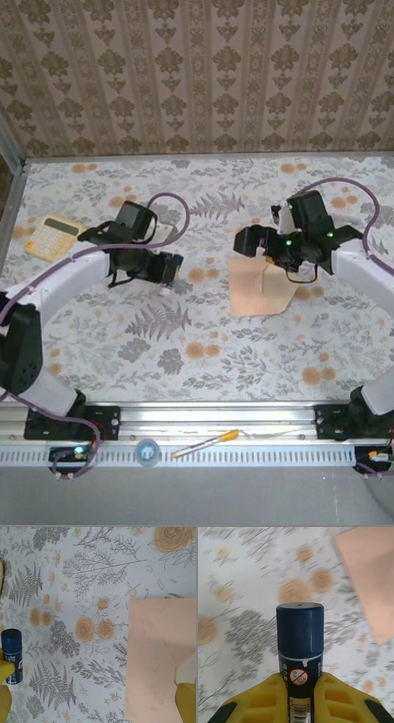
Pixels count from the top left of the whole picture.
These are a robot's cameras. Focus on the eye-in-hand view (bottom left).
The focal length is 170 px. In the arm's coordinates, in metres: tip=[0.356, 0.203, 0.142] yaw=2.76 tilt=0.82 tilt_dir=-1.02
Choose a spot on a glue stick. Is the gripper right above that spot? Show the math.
Glue stick: pixel (12, 654)
Spot straight below the gripper: (164, 660)
Error right in the picture ≈ -0.161 m
Error up in the picture ≈ 0.004 m
Picture right, in the arm's axes = (cos(yaw), sin(yaw)) = (cos(2.76), sin(2.76)) = (-0.928, 0.372)
Picture up, in the arm's axes = (-sin(yaw), cos(yaw)) = (-0.372, -0.928)
Move = error right × picture right + error up × picture up = -0.161 × (-0.928, 0.372) + 0.004 × (-0.372, -0.928) = (0.148, -0.064) m
Goal = tip + move = (0.356, 0.203) + (0.148, -0.064) = (0.504, 0.139) m
Length of the move = √(0.148² + (-0.064)²) = 0.161 m
Lined up (within 0.02 m)? 0.161 ≥ 0.02, so no
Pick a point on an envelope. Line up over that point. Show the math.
Envelope: pixel (151, 654)
Spot straight below the gripper: (164, 660)
Error right in the picture ≈ -0.015 m
Error up in the picture ≈ 0.005 m
Picture right, in the arm's axes = (cos(yaw), sin(yaw)) = (cos(2.76), sin(2.76)) = (-0.928, 0.372)
Picture up, in the arm's axes = (-sin(yaw), cos(yaw)) = (-0.372, -0.928)
Move = error right × picture right + error up × picture up = -0.015 × (-0.928, 0.372) + 0.005 × (-0.372, -0.928) = (0.012, -0.010) m
Goal = tip + move = (0.356, 0.203) + (0.012, -0.010) = (0.368, 0.193) m
Length of the move = √(0.012² + (-0.010)²) = 0.016 m
Lined up before the move (within 0.02 m)? 0.016 < 0.02, so yes
